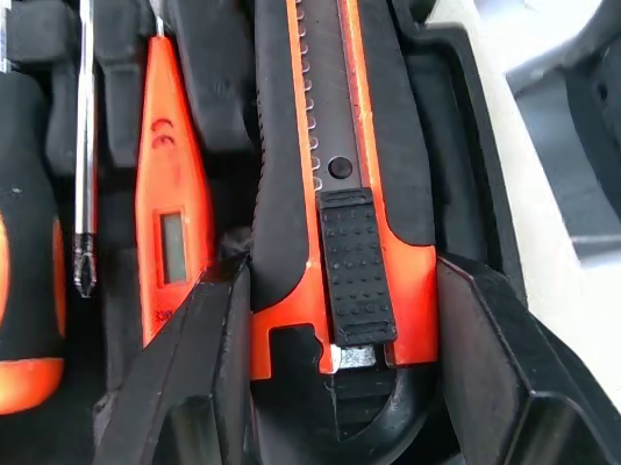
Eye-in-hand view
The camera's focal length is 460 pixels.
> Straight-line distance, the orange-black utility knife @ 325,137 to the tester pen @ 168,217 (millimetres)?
40 mm.
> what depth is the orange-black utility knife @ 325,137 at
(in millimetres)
107 mm.
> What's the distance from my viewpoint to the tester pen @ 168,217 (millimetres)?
103 mm.
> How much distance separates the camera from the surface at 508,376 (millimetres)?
64 mm.
